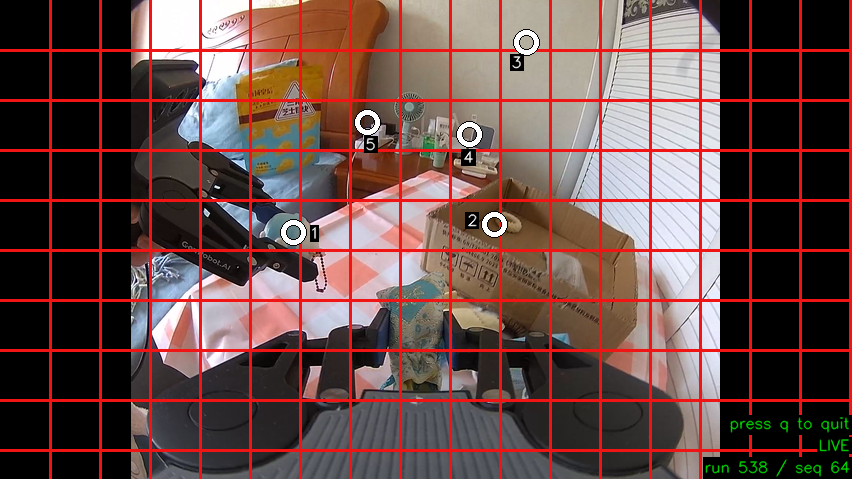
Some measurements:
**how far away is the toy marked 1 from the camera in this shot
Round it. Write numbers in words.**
Nineteen centimetres.

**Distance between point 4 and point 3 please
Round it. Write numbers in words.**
Forty-five centimetres.

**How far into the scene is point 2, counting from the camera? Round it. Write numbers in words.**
Forty-four centimetres.

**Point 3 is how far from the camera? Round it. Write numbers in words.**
Seventy-two centimetres.

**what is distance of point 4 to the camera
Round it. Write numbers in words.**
Ninety-nine centimetres.

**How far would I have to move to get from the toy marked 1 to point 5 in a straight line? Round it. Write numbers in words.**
One hundred one centimetres.

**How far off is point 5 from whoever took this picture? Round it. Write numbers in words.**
One hundred five centimetres.

